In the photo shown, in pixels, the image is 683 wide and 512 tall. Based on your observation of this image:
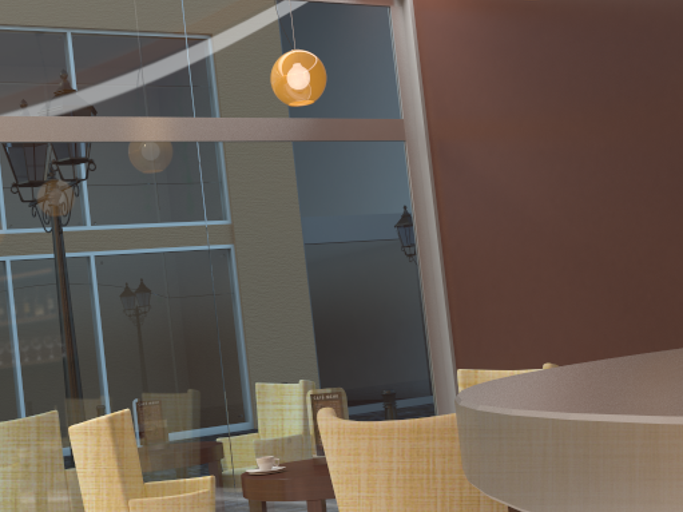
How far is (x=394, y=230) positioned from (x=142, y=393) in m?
2.08

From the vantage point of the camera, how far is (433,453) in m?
2.95

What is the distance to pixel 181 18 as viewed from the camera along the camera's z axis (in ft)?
23.2

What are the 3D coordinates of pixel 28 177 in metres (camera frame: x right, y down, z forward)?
(-1.71, -0.43, 6.40)

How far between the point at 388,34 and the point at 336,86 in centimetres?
58

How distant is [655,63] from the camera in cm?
630

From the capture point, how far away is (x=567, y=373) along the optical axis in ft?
6.13

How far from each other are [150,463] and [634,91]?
3.31 m

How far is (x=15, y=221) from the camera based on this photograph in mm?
6325

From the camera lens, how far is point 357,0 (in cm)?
781

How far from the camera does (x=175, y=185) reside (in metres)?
6.90

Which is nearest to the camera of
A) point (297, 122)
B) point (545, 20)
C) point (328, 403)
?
point (328, 403)

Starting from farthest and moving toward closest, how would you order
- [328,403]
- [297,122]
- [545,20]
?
[297,122]
[545,20]
[328,403]

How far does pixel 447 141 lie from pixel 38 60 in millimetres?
2680

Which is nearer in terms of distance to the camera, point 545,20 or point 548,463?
point 548,463

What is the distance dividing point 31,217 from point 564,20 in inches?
125

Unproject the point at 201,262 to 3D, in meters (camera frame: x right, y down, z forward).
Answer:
(-0.83, 0.04, 6.93)

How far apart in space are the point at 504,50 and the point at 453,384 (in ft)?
7.01

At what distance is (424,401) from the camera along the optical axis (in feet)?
25.3

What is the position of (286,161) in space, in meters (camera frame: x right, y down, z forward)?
(-0.34, -0.59, 7.36)

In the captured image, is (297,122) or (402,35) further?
(402,35)

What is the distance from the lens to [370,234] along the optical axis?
7.64 m
